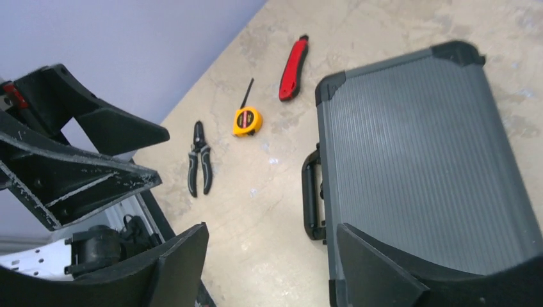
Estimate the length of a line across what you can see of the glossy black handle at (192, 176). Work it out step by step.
Physical span: about 9.5 cm
Edge pixels: (192, 195), (193, 152)
Span in the image = sqrt((193 - 192)^2 + (195 - 152)^2) = 43 px
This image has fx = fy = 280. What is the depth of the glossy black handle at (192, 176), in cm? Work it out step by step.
Depth = focal length * physical span / span in the image = 280 * 9.5 / 43 = 61.9 cm
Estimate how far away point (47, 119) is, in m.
0.240
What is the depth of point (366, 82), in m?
0.381
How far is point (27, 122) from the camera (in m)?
0.229
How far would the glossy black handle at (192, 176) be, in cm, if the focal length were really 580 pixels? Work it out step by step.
Depth = focal length * physical span / span in the image = 580 * 9.5 / 43 = 128.1 cm
